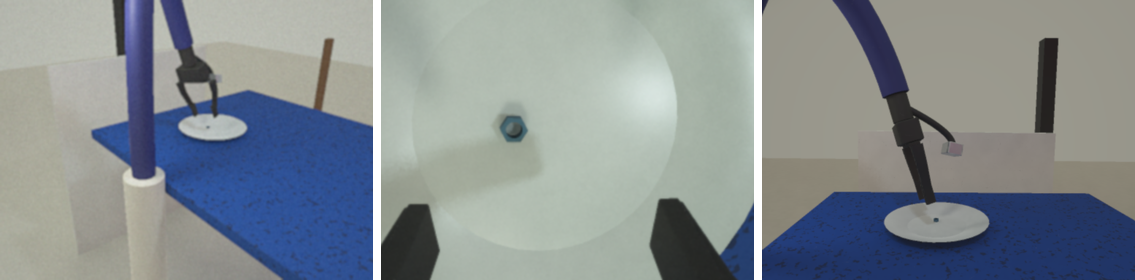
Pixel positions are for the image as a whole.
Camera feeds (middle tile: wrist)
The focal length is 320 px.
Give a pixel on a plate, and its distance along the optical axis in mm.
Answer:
(543, 39), 123 mm

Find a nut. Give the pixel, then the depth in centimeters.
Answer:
(517,137), 12.7 centimeters

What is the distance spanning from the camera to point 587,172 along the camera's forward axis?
14.4 cm

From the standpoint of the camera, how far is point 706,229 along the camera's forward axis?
157mm

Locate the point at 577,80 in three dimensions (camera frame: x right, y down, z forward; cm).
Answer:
(0.4, -2.5, 13.1)

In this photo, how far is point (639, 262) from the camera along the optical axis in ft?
0.510

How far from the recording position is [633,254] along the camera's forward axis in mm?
155

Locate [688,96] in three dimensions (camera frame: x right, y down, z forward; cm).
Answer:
(5.3, -1.9, 14.5)

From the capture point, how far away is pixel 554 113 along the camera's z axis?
132mm

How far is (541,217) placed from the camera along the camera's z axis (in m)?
0.144

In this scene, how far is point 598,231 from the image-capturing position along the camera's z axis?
154mm

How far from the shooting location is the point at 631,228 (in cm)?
15.5
